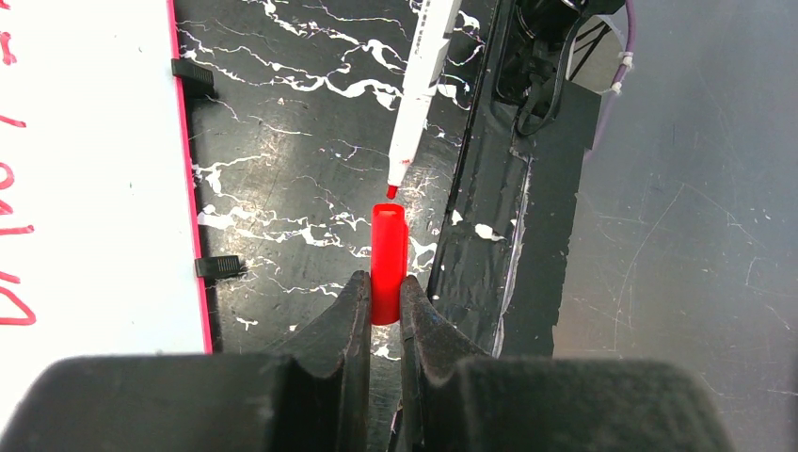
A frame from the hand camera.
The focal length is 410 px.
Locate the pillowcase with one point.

Pillowcase not found.

